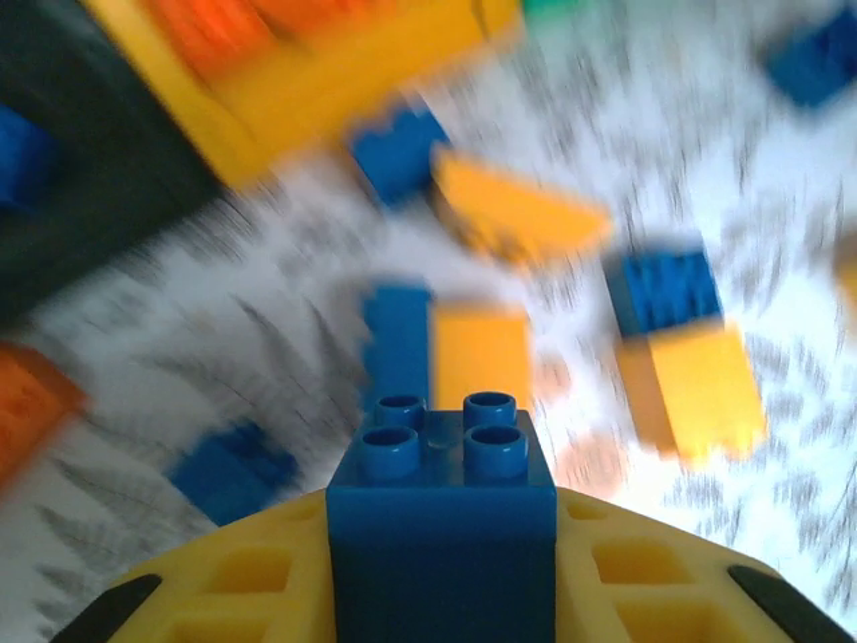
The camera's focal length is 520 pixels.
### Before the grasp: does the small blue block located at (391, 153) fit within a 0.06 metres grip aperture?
yes

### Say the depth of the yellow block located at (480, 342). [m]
It's roughly 0.172 metres from the lens.

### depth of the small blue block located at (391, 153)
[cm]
About 17.9 centimetres from the camera.

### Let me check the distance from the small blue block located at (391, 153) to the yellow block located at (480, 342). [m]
Around 0.071 metres, point to point.

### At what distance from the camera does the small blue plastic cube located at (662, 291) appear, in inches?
The camera is 7.4 inches from the small blue plastic cube located at (662, 291).

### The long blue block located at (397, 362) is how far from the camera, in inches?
Maybe 6.7 inches.

